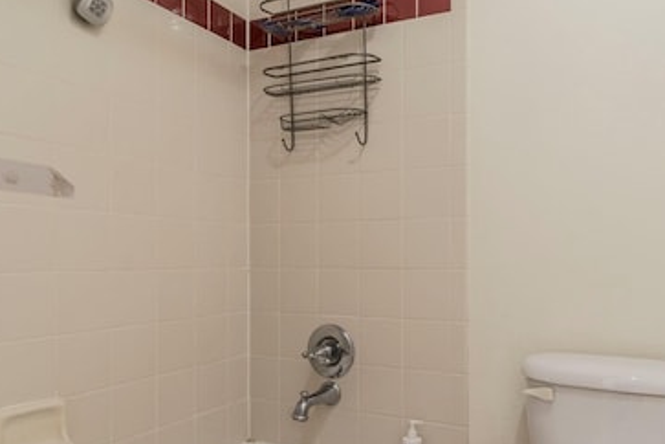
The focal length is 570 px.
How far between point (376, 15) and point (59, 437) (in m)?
1.41

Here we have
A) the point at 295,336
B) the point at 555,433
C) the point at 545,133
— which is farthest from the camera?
the point at 295,336

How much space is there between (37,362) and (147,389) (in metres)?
0.33

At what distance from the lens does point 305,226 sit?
184cm

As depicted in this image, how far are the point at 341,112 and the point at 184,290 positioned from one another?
71 cm

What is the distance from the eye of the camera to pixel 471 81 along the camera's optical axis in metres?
1.63

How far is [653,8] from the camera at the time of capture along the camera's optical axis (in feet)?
4.68

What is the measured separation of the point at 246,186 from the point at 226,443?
832 millimetres

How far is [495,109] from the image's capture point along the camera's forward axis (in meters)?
1.59

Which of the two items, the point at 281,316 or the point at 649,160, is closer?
the point at 649,160

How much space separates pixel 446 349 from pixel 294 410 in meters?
0.51

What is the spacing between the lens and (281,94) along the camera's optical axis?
6.17 feet

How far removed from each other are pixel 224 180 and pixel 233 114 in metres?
0.22

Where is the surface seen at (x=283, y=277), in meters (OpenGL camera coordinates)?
(-0.16, -0.19, -1.87)

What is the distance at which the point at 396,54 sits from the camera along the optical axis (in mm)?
1728

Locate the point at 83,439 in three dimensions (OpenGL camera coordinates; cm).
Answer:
(-59, -52, -136)

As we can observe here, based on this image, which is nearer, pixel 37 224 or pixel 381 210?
pixel 37 224

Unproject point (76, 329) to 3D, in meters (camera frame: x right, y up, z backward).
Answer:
(-0.59, -0.25, -1.36)

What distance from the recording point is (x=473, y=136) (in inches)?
63.7

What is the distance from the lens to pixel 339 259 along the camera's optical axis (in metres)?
1.77

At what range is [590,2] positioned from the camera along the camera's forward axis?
4.91 feet

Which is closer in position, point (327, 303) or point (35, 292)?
point (35, 292)

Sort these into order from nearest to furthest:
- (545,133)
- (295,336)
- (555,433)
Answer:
(555,433), (545,133), (295,336)
